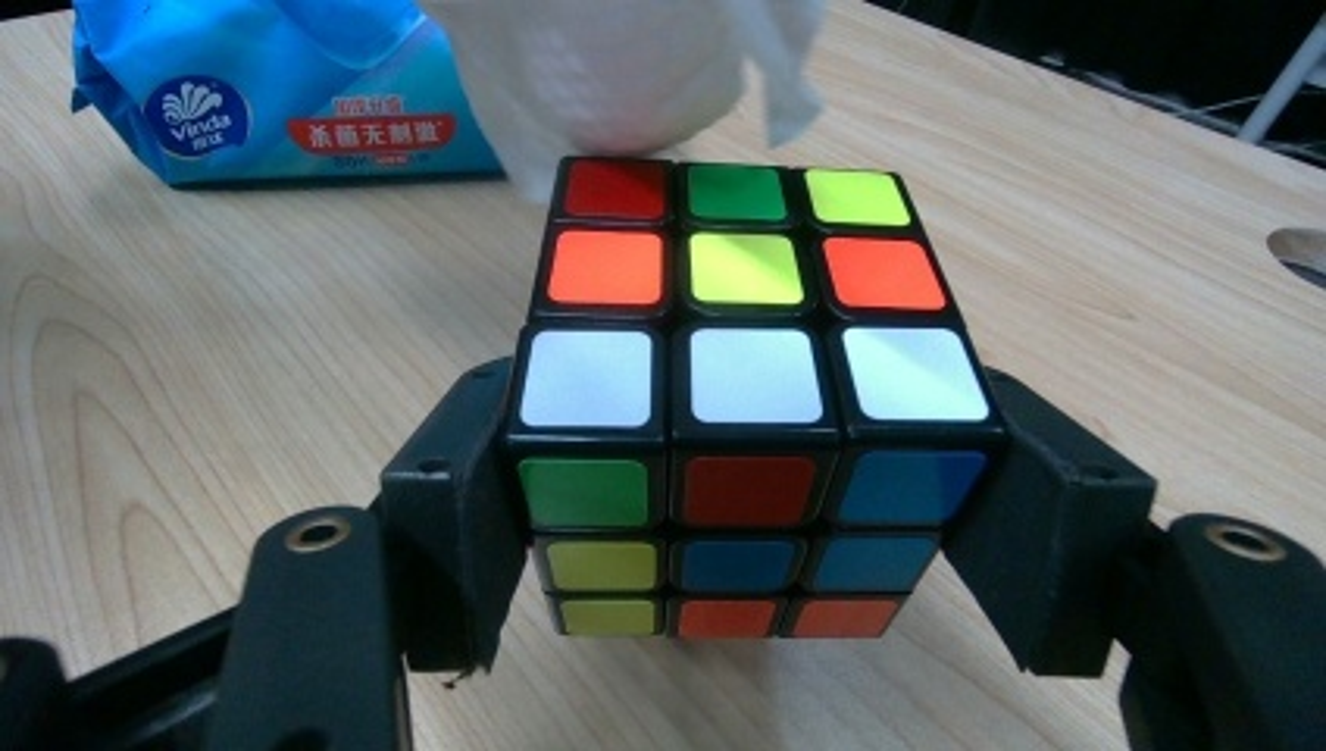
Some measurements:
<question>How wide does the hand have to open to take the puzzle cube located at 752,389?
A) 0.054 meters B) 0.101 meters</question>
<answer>A</answer>
